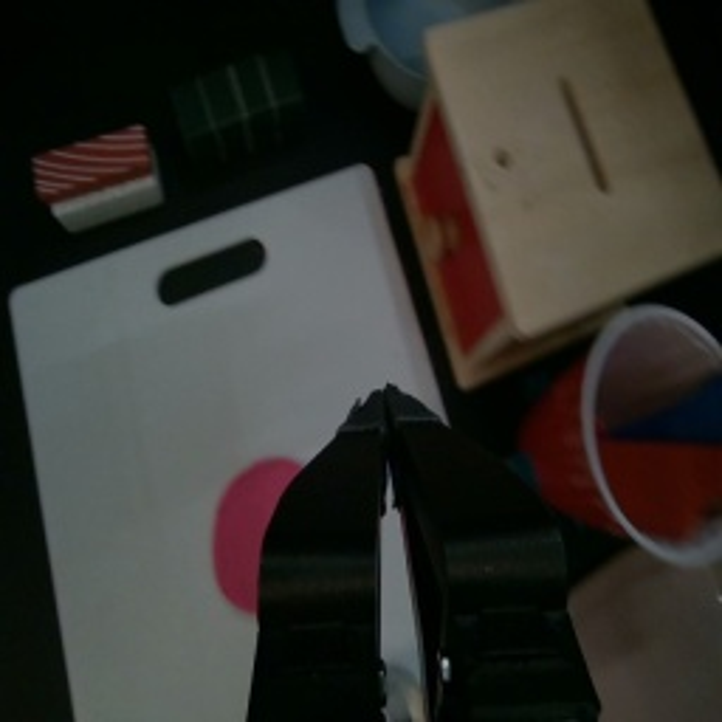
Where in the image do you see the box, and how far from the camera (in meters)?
(562, 170), 0.243 meters

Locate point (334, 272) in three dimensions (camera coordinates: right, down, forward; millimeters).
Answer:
(-20, -50, 333)

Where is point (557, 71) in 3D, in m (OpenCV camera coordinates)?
(0.114, -0.126, 0.254)

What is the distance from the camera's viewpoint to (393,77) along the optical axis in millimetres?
319

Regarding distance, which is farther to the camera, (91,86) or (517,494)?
(91,86)

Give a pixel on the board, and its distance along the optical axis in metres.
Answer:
[114, 368], 0.297 metres

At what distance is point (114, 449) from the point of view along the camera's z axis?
0.946 ft

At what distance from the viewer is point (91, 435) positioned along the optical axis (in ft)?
0.94

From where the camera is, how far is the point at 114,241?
312 millimetres

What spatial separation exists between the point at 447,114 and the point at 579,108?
79mm

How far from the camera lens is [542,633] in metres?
0.07

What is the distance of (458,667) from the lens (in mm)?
69

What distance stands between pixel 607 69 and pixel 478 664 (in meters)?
0.29

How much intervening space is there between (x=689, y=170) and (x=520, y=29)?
0.384 feet

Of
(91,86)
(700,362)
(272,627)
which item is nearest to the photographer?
(272,627)

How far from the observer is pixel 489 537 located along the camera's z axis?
72 millimetres

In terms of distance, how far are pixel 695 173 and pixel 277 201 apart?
0.890 ft

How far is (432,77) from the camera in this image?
247mm
